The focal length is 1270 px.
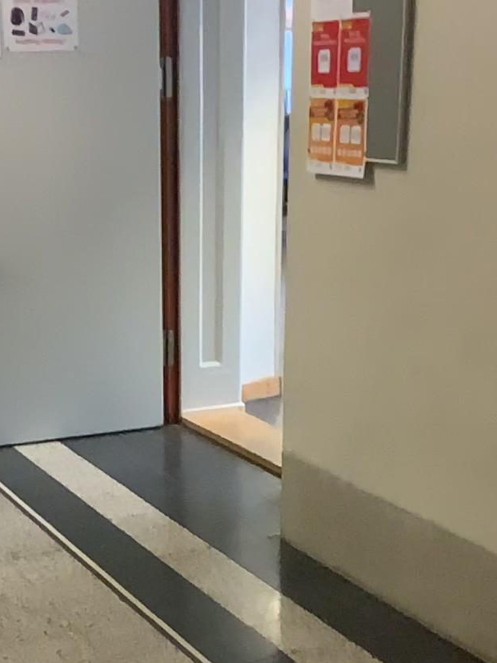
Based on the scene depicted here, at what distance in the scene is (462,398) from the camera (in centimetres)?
332

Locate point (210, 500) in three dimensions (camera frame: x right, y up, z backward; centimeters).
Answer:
(-13, -60, -454)

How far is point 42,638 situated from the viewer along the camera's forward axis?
339cm

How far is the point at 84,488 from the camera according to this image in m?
4.63

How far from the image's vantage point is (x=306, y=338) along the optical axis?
3982mm

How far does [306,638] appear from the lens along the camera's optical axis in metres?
3.44

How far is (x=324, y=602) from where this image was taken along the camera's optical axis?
12.1 ft

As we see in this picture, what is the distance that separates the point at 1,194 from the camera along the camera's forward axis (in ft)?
16.4

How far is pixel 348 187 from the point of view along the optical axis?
3702 mm

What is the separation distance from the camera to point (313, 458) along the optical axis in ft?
13.2
